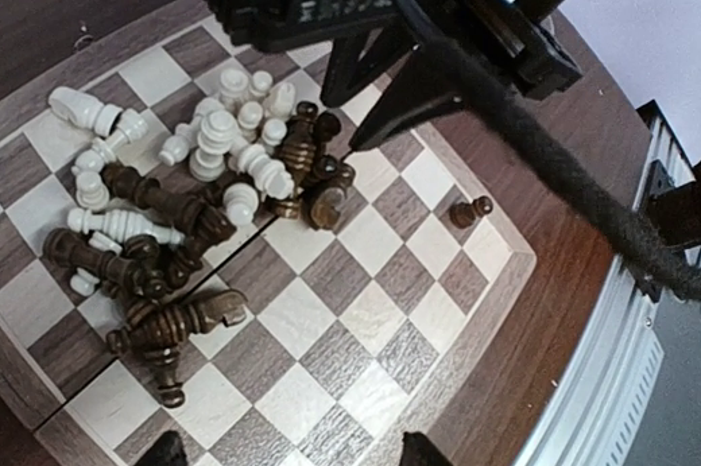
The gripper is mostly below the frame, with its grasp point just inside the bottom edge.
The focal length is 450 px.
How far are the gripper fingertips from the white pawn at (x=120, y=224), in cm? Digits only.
13.4
